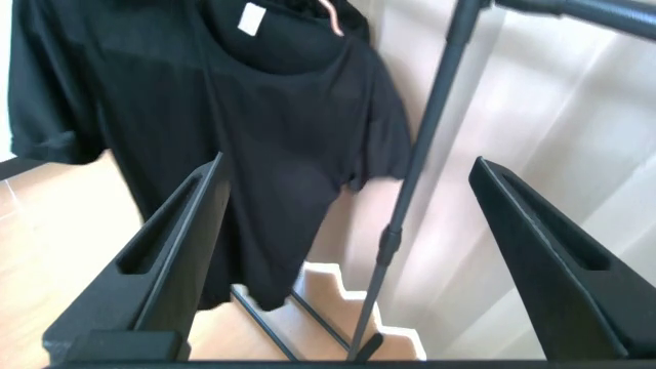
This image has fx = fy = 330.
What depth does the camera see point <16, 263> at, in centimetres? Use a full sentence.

Point <16, 263> lies at roughly 121.1 centimetres from the camera.

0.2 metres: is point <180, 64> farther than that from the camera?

Yes.

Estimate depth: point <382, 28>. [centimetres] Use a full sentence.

The range from the camera to point <382, 28> is 61.6 centimetres.

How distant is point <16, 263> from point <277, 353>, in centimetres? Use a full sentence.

The distance of point <277, 353> from point <16, 263> is about 102.5 centimetres.

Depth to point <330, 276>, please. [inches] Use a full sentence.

From the lens, point <330, 276> is about 52.1 inches away.

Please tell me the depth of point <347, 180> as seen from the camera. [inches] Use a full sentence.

In camera coordinates, point <347, 180> has a depth of 22.1 inches.

